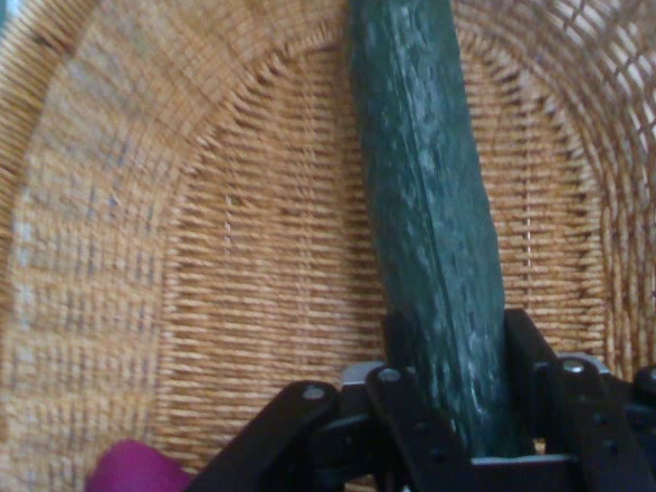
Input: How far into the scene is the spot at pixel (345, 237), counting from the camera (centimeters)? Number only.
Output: 26.9
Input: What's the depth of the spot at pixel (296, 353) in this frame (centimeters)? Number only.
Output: 26.6
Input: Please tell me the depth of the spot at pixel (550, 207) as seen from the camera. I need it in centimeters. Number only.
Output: 25.6
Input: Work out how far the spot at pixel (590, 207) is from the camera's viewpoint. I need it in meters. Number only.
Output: 0.253
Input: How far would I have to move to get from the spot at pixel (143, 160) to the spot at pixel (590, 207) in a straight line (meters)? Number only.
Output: 0.177
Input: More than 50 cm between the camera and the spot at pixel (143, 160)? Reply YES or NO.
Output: NO
